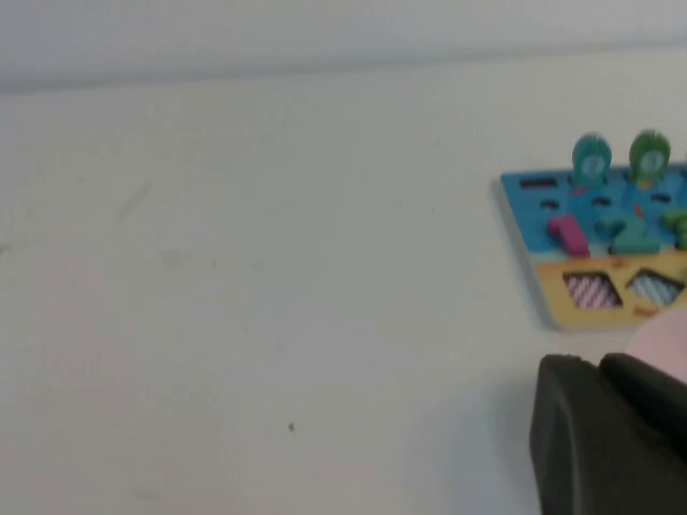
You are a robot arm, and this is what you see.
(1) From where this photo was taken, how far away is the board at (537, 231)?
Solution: 40.7 centimeters
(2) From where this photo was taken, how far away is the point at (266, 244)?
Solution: 42.7 centimeters
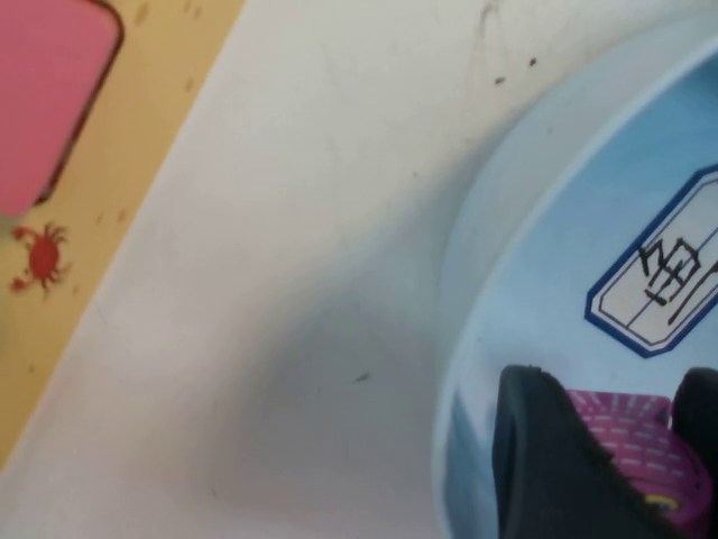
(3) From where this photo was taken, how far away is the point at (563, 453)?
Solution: 8.2 centimeters
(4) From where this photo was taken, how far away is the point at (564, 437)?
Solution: 8.7 centimeters
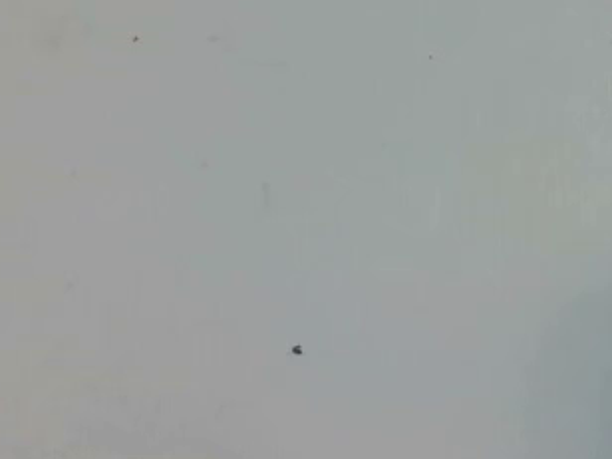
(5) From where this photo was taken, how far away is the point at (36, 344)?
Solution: 30.3 centimeters
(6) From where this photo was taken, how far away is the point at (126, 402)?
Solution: 28.5 centimeters
